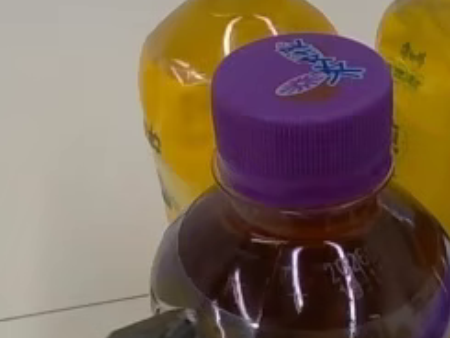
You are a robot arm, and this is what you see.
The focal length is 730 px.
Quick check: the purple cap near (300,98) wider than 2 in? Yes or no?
No
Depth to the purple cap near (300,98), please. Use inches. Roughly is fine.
Its depth is about 4 in.
